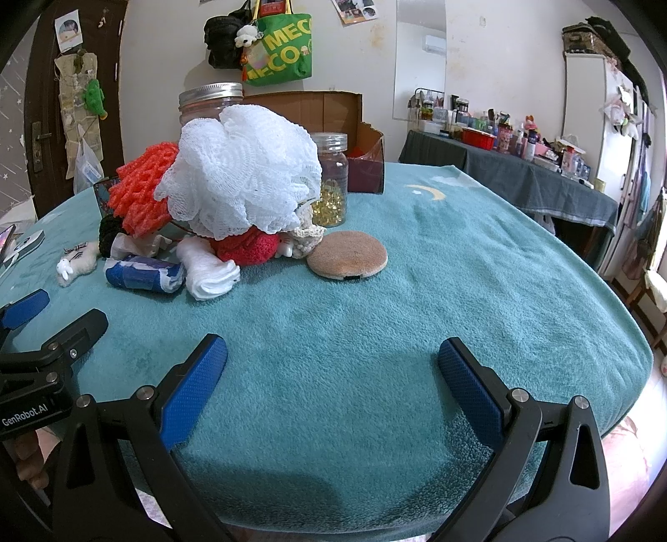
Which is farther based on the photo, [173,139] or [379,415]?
[173,139]

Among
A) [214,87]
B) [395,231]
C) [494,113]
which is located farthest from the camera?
[494,113]

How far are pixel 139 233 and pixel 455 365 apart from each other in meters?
0.201

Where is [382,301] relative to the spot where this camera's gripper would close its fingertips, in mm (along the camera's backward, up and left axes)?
(-10, 17, -27)

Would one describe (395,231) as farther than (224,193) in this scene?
Yes

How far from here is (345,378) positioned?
0.098 metres

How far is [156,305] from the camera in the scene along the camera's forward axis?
0.421 feet

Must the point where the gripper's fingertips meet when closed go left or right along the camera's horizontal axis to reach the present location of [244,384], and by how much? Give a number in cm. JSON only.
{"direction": "left", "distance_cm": 3.6}

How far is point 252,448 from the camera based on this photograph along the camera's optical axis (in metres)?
0.070

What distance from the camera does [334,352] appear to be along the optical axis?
110 millimetres

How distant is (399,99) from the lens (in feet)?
3.741

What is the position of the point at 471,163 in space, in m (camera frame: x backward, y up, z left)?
(-0.693, 0.331, -0.450)

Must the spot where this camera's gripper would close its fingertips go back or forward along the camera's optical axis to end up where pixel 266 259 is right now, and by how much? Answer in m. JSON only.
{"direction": "forward", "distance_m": 0.022}

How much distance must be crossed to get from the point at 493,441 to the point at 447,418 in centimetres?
2.9

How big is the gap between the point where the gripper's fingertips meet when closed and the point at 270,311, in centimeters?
3.5

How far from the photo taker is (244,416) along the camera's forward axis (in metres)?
0.081

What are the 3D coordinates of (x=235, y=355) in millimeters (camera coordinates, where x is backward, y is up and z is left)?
(-106, -40, 43)

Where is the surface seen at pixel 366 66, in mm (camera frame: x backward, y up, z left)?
(-1044, 1048, -186)

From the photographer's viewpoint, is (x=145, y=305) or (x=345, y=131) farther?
(x=345, y=131)

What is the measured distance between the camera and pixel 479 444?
2.67 inches

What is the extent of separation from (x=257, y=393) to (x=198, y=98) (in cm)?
20.1

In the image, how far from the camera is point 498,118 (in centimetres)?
102.9

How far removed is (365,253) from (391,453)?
12.0 centimetres

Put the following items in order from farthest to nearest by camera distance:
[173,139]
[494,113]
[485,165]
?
[173,139] > [494,113] > [485,165]

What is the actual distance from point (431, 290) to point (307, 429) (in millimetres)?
107

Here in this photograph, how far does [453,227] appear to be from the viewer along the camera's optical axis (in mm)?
227

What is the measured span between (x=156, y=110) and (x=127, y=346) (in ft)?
5.647
